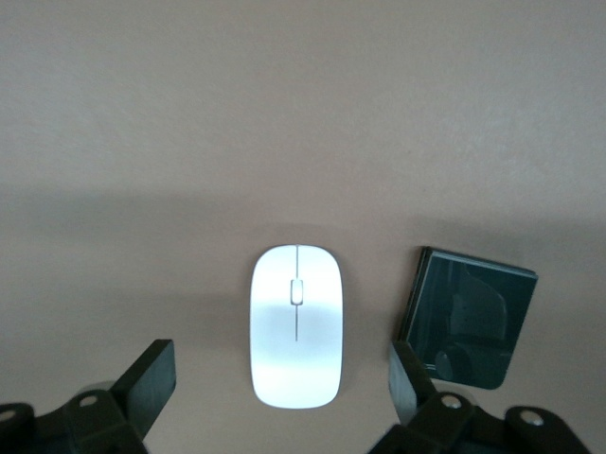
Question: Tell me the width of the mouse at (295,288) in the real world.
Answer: That'd be about 55 mm.

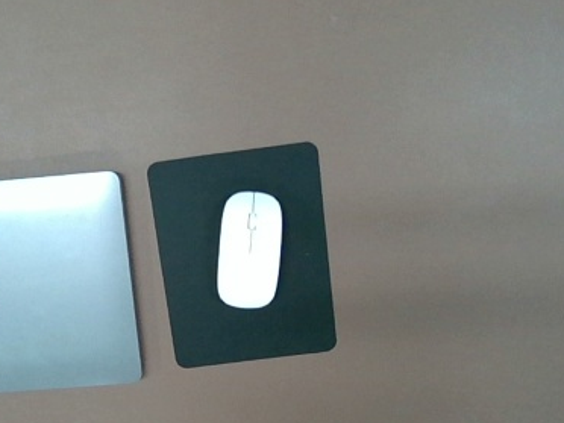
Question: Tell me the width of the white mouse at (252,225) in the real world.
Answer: That'd be about 57 mm.

